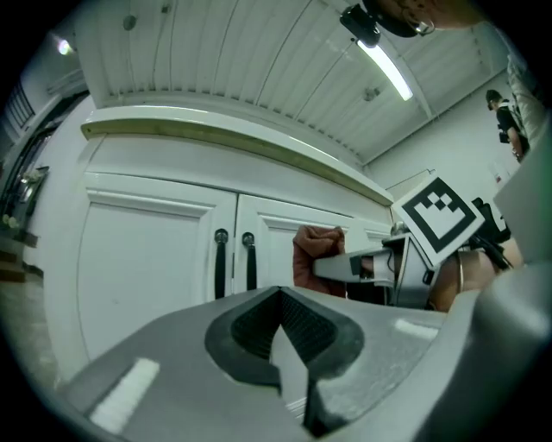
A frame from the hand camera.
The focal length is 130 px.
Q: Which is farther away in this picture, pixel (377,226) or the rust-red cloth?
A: Pixel (377,226).
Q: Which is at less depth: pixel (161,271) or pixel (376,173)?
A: Pixel (161,271).
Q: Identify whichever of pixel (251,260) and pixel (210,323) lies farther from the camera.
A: Pixel (251,260).
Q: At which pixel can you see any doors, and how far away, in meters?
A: (156,250), 0.131 m
